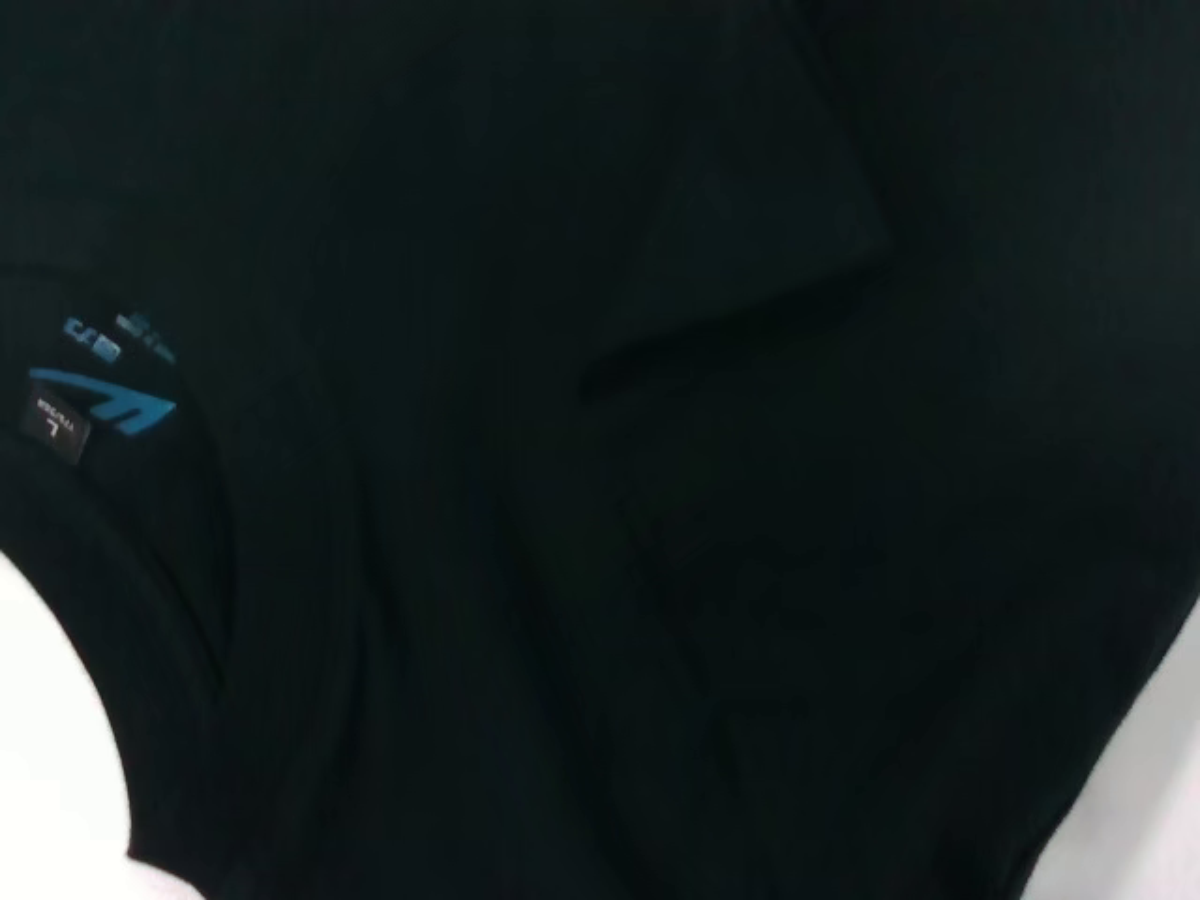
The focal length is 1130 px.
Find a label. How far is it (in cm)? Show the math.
Pixel: (51, 422)
Opposite edges: (44, 442), (68, 404)
Size in pixels = sqrt((68 - 44)^2 + (442 - 404)^2) = 45 px
Real size ≈ 1.1 cm
Distance from the camera = focal length * real size / size in pixels = 1130 * 1.1 / 45 = 27.6 cm
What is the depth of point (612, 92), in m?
0.253
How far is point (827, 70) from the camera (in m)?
0.243
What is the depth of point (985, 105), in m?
0.233
